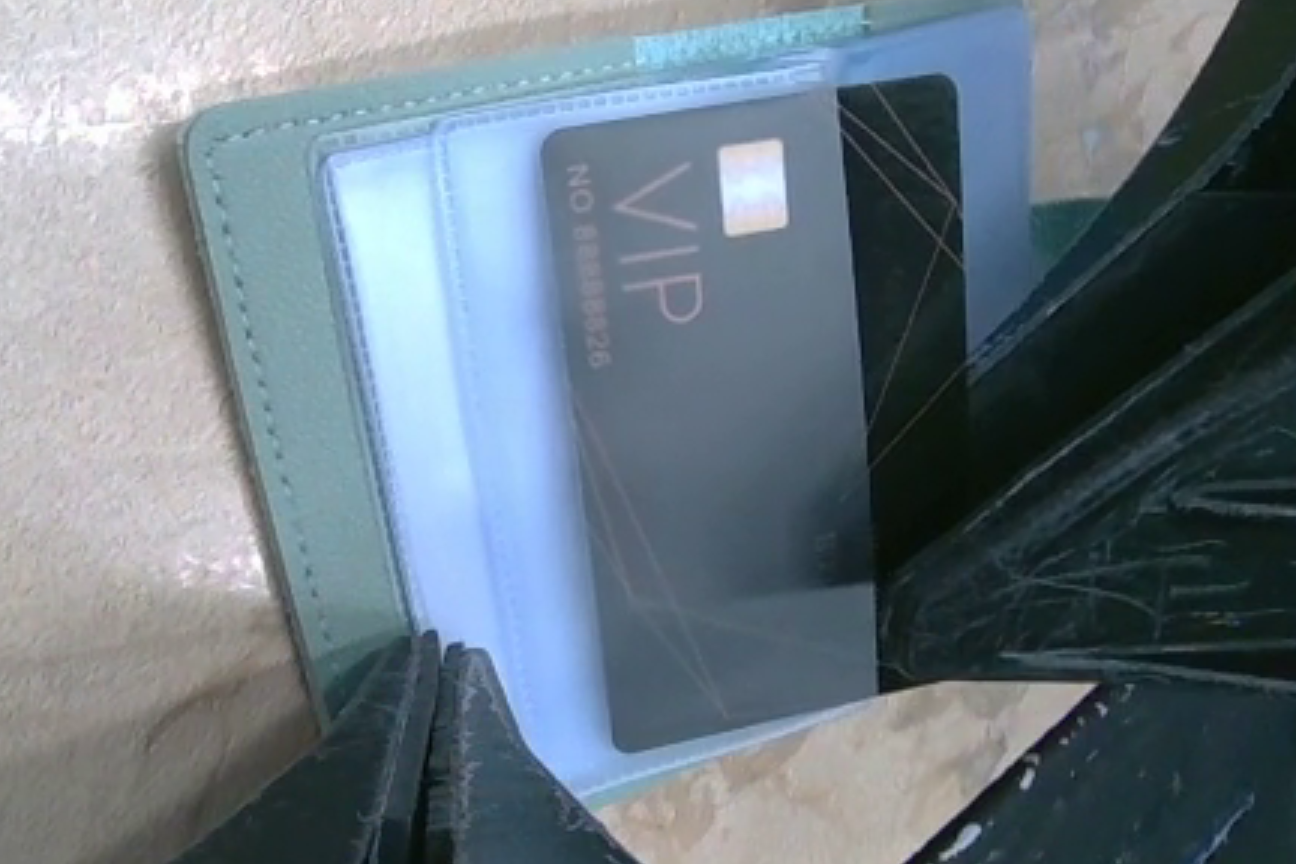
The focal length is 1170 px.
Question: How far would I have to move to get from the dark card at (709,439) to the card holder at (268,379) in a straight line? Round it.
Answer: That's roughly 6 centimetres.

Question: Guess the length of the dark card at (709,439). Round it.
Answer: Estimated 8 centimetres.

Question: Tell me the distance from the camera to the card holder at (268,379). Round it.
Answer: The camera is 13 centimetres from the card holder at (268,379).

Question: Estimate the camera's range to the dark card at (709,439). Round it.
Answer: It's about 15 centimetres away.

